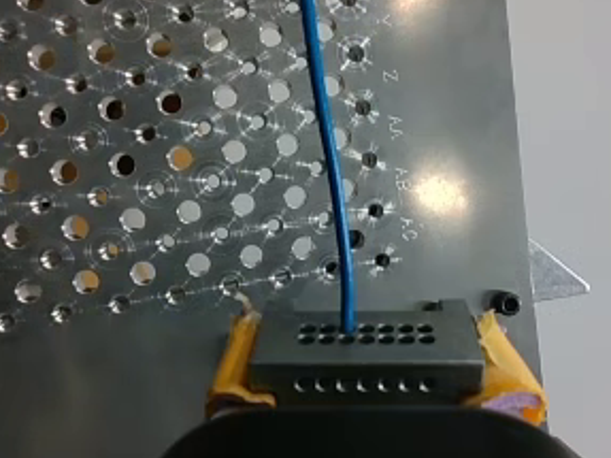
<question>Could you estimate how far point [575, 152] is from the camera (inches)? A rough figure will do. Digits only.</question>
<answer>11</answer>
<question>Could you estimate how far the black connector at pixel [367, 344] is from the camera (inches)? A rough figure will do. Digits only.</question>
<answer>5</answer>
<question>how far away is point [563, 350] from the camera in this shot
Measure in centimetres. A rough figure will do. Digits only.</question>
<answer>29</answer>
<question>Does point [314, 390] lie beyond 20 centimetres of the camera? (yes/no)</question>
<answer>no</answer>
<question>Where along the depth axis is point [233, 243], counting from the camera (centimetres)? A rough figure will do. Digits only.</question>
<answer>25</answer>
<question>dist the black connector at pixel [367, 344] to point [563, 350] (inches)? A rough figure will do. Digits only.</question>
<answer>8</answer>
